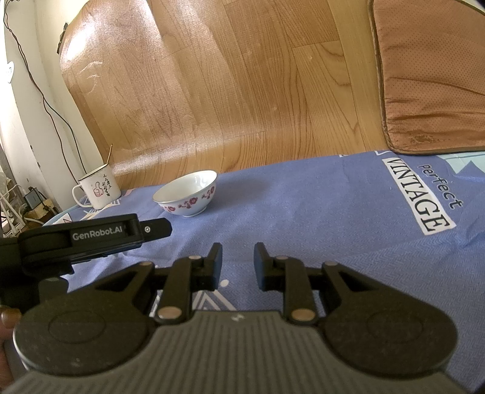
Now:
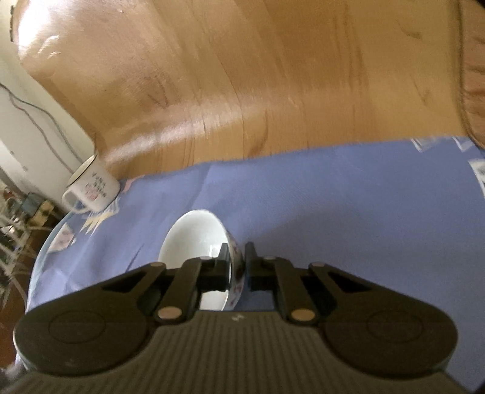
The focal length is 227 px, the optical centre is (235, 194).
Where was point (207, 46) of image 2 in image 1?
[206, 94]
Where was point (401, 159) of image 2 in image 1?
[326, 163]
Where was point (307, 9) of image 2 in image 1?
[272, 73]
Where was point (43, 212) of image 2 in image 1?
[44, 207]
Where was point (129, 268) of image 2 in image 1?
hidden
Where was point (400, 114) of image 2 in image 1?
[334, 141]
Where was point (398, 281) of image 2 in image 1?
[312, 213]
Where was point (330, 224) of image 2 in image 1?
[270, 194]
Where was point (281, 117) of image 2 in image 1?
[250, 147]
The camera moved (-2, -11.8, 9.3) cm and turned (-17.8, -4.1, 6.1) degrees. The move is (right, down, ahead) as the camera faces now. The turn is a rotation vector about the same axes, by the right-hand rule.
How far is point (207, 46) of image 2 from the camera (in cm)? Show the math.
In image 1: (206, 94)
Lens distortion: too large to triangulate
Depth ≈ 24.7 cm
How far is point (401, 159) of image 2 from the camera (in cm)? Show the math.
In image 1: (326, 163)
Lens distortion: too large to triangulate
Depth ≈ 17.8 cm
